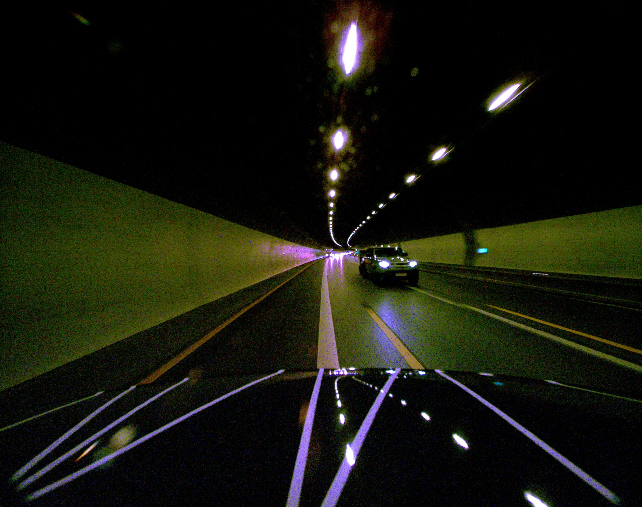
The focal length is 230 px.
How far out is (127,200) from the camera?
4486mm

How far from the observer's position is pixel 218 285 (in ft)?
27.7

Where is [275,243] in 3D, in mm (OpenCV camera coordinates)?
(-3747, -1021, 17940)

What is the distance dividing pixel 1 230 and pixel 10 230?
8 centimetres

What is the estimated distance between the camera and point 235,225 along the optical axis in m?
9.77

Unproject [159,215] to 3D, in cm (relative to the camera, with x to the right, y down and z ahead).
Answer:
(-392, -97, 542)

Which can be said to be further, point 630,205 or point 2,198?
point 630,205

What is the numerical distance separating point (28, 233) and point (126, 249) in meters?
1.59

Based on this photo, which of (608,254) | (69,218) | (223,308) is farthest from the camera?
(608,254)

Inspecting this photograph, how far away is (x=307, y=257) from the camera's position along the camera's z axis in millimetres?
43638

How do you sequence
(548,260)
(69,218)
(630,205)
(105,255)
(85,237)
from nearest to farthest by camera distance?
(69,218)
(85,237)
(105,255)
(630,205)
(548,260)

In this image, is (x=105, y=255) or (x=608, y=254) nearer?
(x=105, y=255)

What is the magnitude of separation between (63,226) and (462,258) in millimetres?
24181

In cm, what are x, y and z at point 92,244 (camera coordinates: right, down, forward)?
(-406, -19, 397)

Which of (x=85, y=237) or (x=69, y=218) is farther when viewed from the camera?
(x=85, y=237)

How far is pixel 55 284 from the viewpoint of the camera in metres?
3.44

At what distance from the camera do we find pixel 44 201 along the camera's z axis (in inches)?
127

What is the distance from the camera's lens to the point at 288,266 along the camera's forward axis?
77.0 ft

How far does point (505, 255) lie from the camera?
15881 millimetres

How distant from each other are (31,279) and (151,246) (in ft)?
7.41

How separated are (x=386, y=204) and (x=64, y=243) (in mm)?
28487

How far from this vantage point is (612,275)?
9789mm

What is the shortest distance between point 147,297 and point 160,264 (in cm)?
88
